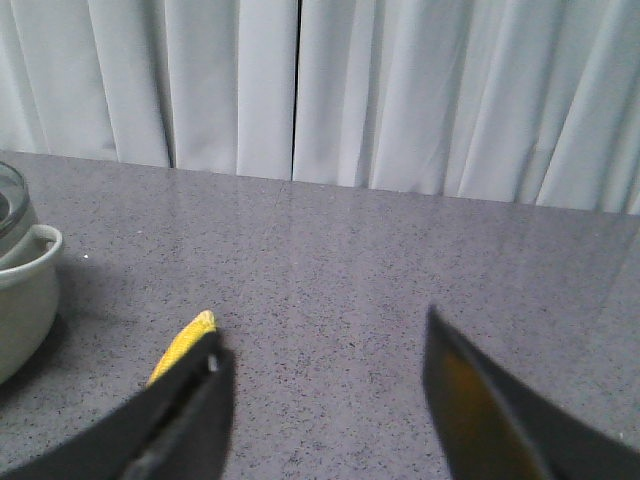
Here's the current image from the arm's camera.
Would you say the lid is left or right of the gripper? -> With the gripper as reference, the lid sits to the left.
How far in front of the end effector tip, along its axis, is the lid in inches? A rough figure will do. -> The approach-axis offset between the TCP and the lid is 12 inches.
